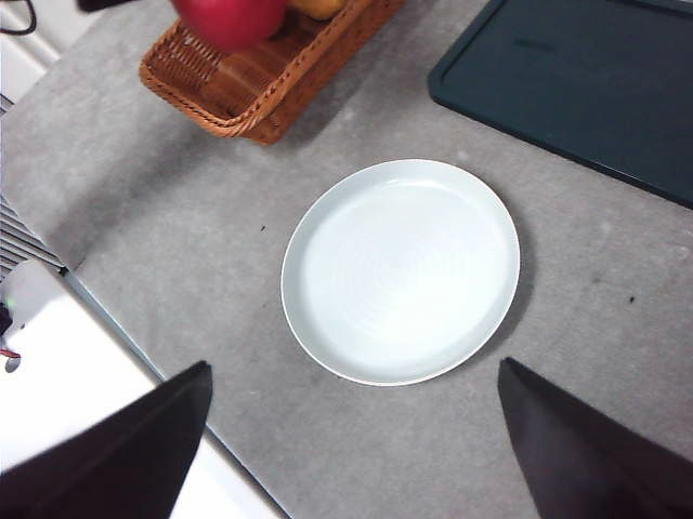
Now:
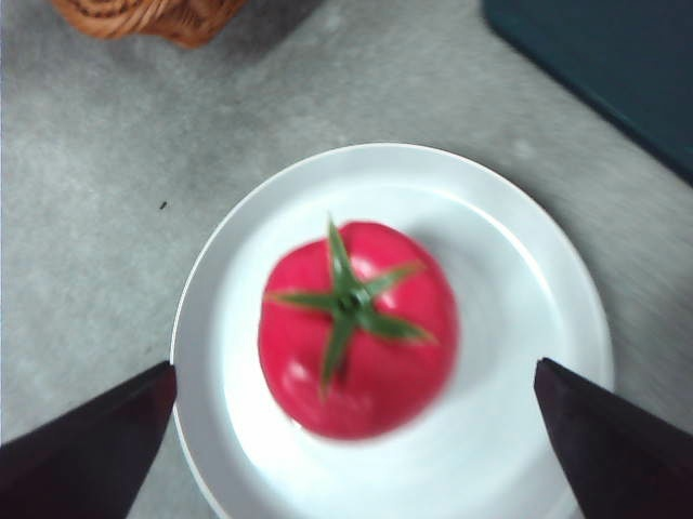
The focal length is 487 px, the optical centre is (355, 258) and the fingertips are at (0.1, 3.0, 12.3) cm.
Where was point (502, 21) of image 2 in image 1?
[440, 96]
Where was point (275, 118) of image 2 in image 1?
[323, 169]
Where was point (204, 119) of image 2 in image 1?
[281, 178]
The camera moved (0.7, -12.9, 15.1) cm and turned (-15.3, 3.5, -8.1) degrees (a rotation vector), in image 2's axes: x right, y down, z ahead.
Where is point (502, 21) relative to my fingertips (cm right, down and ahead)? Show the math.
Match in image 1: (440, 96)
Lens distortion: small
Without the rotation = (440, 96) rotated by (15.3, -3.5, 8.1) degrees = (453, -49)
Parallax in y = -49 - 21 = -70 px
Pixels from centre = -49 - 258 = -307 px
Depth = (focal length · move down - pixels from centre · move ahead) / parallax = (487 · (-12.9) - (-307) · 15.1) / (-70) = (-6282.3 - (-4635.7)) / (-70) = -1646.6 / (-70) = 23.5 cm
Right of the camera = (x - centre x) · depth / focal length = (502 - 355) · 23.5 / 487 = 7.1 cm
Down from the camera = (y - centre y) · depth / focal length = (21 - 258) · 23.5 / 487 = -11.4 cm
From the fingertips = (right, down, depth) - fingertips = (7.1, -11.4, 23.5) - (0.1, 3.0, 12.3) = (7.0, -14.4, 11.2) cm
Between the fingers? no
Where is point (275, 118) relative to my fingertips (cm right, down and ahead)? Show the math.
Match in image 1: (323, 169)
Lens distortion: small
Without the rotation = (323, 169) rotated by (15.3, -3.5, 8.1) degrees = (313, 17)
Parallax in y = 17 - 118 = -101 px
Pixels from centre = 17 - 258 = -241 px
Depth = (focal length · move down - pixels from centre · move ahead) / parallax = (487 · (-12.9) - (-241) · 15.1) / (-101) = (-6282.3 - (-3639.1)) / (-101) = -2643.2 / (-101) = 26.2 cm
Right of the camera = (x - centre x) · depth / focal length = (275 - 355) · 26.2 / 487 = -4.3 cm
Down from the camera = (y - centre y) · depth / focal length = (118 - 258) · 26.2 / 487 = -7.5 cm
From the fingertips = (right, down, depth) - fingertips = (-4.3, -7.5, 26.2) - (0.1, 3.0, 12.3) = (-4.4, -10.5, 13.9) cm
Between the fingers? no
